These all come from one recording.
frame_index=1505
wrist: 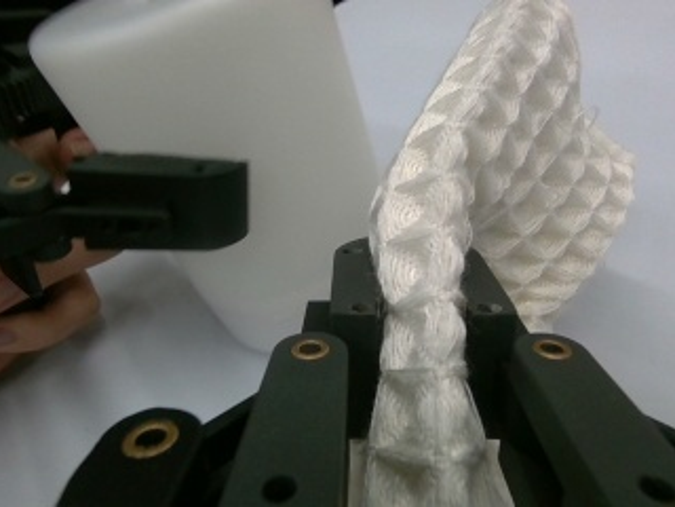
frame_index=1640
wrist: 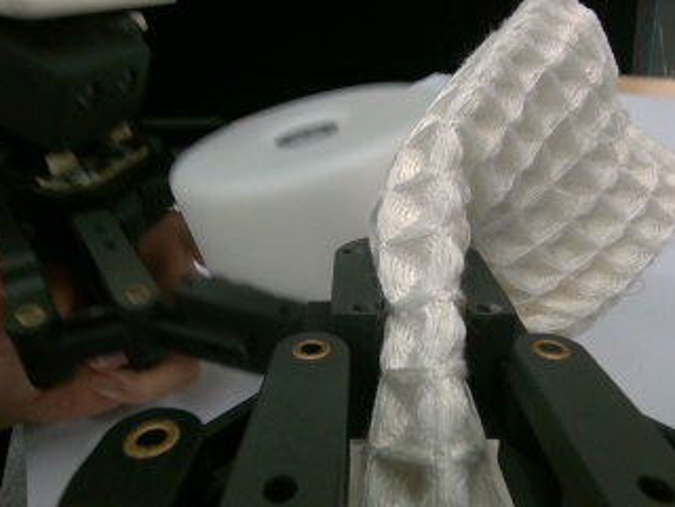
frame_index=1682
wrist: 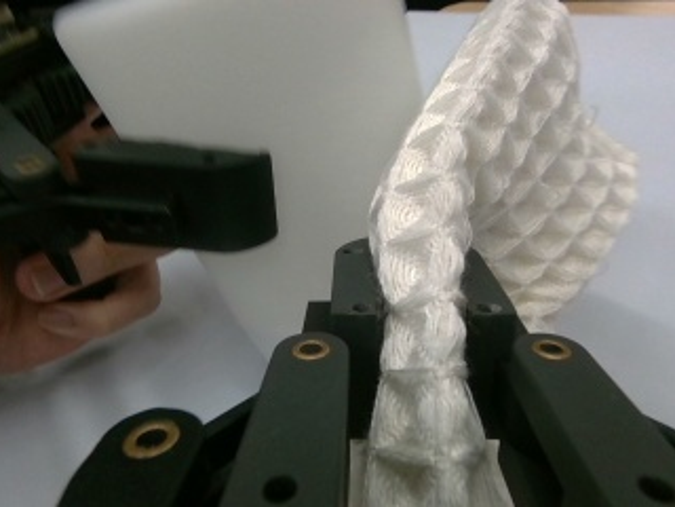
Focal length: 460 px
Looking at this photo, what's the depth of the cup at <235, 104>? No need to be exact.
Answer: approximately 121 mm
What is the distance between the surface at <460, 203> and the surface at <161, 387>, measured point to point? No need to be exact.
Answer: approximately 176 mm
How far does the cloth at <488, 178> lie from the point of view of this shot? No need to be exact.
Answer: approximately 105 mm
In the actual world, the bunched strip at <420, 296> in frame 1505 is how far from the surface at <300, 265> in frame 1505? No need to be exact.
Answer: approximately 95 mm
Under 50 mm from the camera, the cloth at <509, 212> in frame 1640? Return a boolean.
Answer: false
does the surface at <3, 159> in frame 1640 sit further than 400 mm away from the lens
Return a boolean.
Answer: false
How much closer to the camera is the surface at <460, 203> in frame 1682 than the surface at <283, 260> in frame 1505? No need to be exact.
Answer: 81 mm
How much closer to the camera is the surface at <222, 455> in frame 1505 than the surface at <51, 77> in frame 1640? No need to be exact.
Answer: 83 mm
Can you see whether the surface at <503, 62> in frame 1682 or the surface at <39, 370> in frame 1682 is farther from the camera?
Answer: the surface at <39, 370> in frame 1682
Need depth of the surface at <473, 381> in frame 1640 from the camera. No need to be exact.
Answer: approximately 80 mm
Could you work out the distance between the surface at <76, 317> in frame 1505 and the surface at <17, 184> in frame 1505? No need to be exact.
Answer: approximately 97 mm
